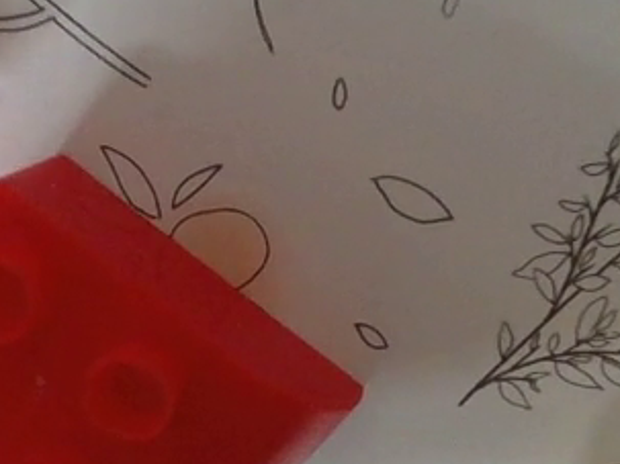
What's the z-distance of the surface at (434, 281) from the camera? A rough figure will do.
10 centimetres

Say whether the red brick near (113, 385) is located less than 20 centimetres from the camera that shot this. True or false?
True

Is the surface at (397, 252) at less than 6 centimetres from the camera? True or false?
False

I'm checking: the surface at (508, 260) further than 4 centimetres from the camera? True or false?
True

